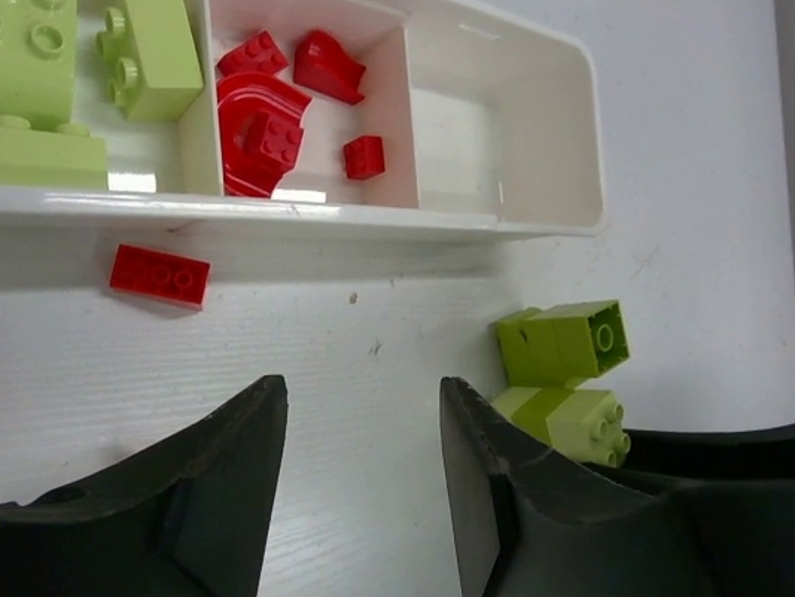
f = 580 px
Operator: If this photo were mirrored left-to-right, would the red lego near 325,67 then appear to the left of the green brick near 146,42?
Robot: Yes.
Operator: If this photo were printed on thin paper and held up to a light, would the red lego near 325,67 look to the right or left of the green brick near 146,42 when seen from the front?
Robot: Right.
